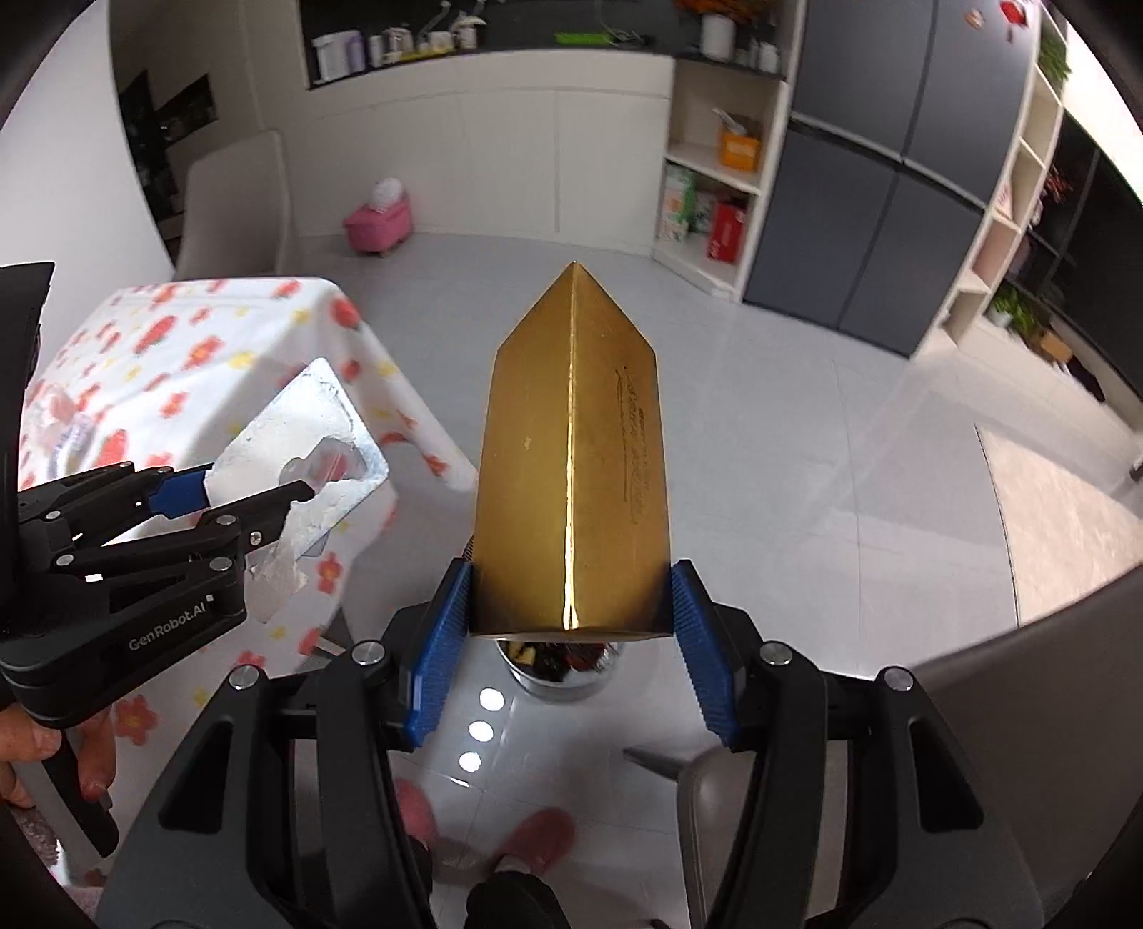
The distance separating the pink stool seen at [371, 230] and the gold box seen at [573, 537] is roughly 2126 mm.
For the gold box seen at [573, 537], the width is 52 mm.
